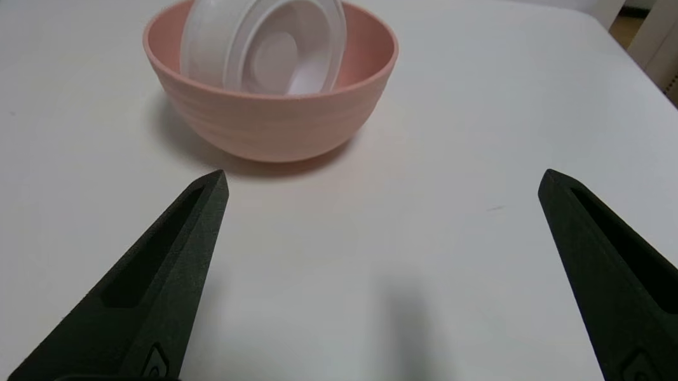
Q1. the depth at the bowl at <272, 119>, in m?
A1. Close to 0.208 metres.

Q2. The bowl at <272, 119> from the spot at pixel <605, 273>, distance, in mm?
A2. Looks like 161 millimetres.

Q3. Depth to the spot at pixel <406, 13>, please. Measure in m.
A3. Estimated at 0.495 metres.

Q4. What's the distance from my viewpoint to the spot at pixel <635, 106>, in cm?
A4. The camera is 38.4 centimetres from the spot at pixel <635, 106>.

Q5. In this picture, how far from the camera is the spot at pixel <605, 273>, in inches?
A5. Close to 3.3 inches.

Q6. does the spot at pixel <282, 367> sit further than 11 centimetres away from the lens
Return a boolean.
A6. True

